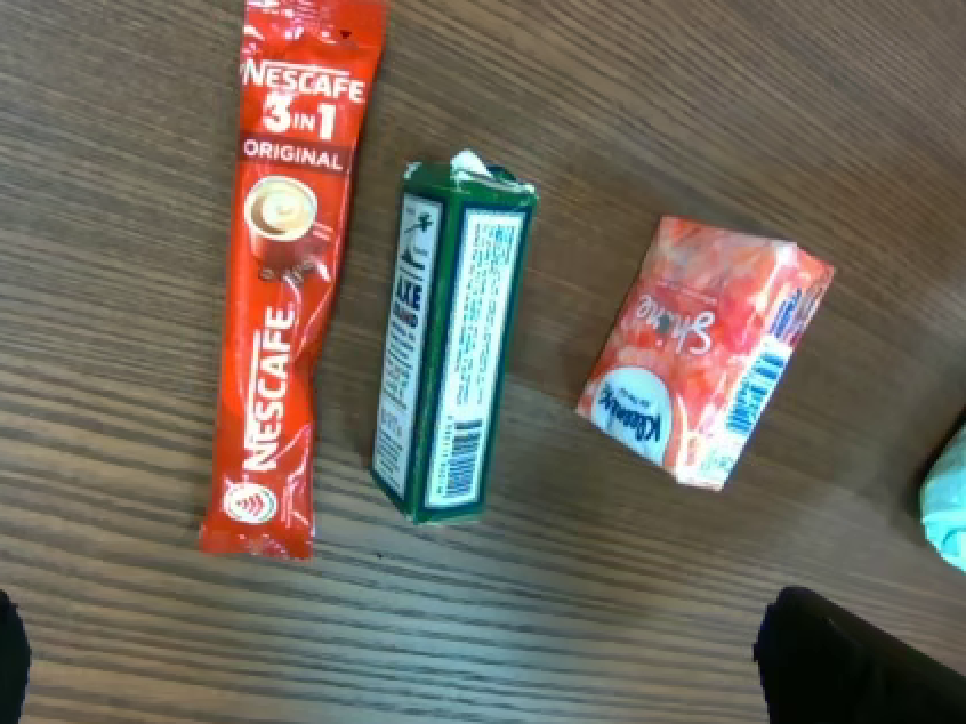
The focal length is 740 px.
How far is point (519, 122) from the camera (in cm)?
21.6
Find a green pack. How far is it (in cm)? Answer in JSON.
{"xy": [469, 204], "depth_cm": 18.1}
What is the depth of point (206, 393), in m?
0.209
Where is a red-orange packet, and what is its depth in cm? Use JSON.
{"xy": [311, 30], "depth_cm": 17.8}
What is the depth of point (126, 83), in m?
0.176
